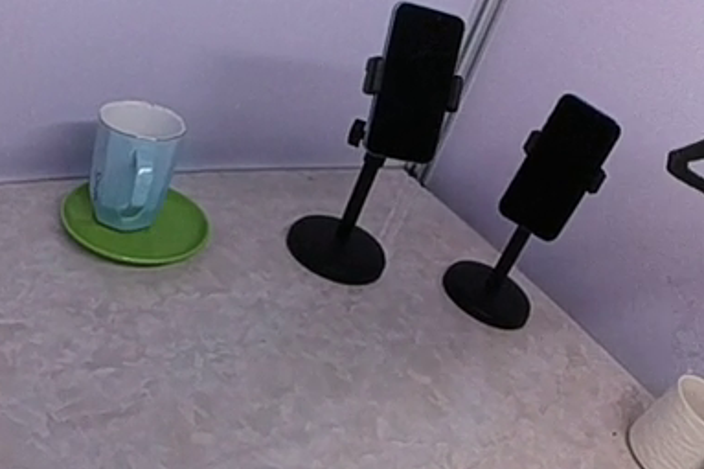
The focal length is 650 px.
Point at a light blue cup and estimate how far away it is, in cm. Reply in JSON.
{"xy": [146, 166], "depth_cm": 55.4}
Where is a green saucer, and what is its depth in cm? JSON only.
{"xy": [179, 234], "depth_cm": 64.2}
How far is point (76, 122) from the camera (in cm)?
66.2
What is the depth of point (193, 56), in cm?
69.2
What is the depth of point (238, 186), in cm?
77.4
